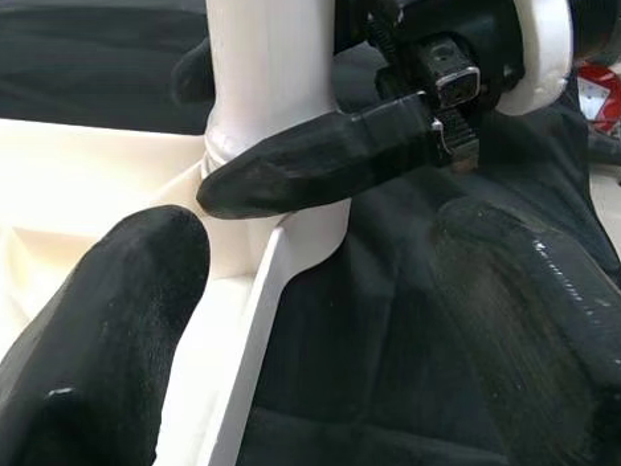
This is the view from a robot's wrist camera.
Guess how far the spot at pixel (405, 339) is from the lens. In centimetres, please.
19.7 centimetres.
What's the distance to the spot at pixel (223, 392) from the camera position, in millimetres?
143 millimetres.
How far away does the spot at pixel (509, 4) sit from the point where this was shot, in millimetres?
142 millimetres.
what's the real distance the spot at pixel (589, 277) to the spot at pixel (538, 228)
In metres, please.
0.012 metres.
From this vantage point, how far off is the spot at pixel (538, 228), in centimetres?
8.0 centimetres.
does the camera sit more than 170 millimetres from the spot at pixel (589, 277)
No.
